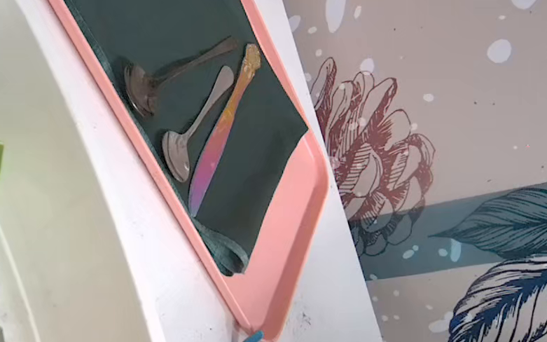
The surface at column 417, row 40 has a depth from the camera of 66.8 cm.
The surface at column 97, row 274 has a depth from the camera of 18.9 cm.
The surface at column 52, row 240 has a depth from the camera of 19.3 cm.
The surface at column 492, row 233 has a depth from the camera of 67.9 cm.
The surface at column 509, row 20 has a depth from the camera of 63.0 cm.
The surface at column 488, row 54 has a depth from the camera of 64.3 cm.
